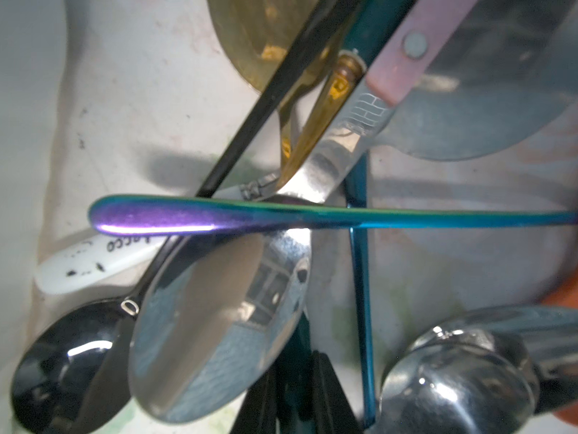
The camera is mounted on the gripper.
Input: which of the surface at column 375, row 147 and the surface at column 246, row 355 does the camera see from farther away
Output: the surface at column 375, row 147
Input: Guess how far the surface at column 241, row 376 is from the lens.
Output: 6.2 cm
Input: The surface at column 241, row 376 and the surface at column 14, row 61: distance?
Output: 10.7 cm
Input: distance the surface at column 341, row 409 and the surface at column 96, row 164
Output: 10.2 cm
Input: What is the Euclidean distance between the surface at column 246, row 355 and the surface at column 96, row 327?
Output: 6.6 cm
